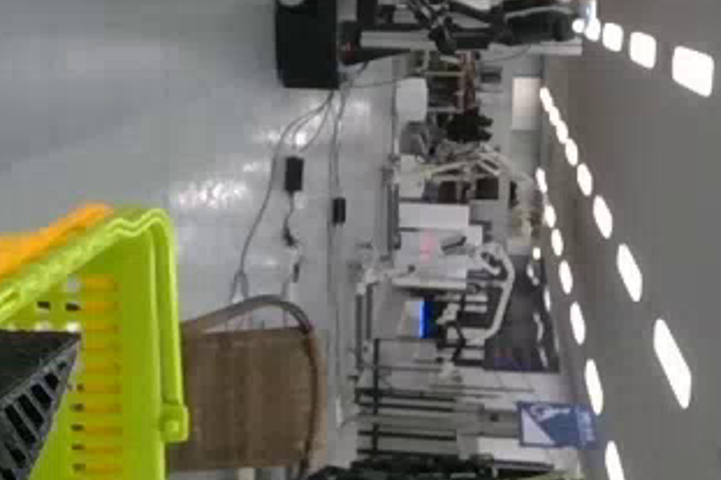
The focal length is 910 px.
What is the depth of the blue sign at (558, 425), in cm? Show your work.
Actual size ≈ 59.2 cm
Edge pixels: (519, 423), (595, 427)
Size in pixels = √((595 - 519)² + (427 - 423)²) = 76 px
Distance from the camera = focal length × actual size / size in pixels = 910 × 59.2 / 76 = 708.8 cm
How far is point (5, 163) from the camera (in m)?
2.068
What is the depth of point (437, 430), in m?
7.933
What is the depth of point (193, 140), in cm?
340.9
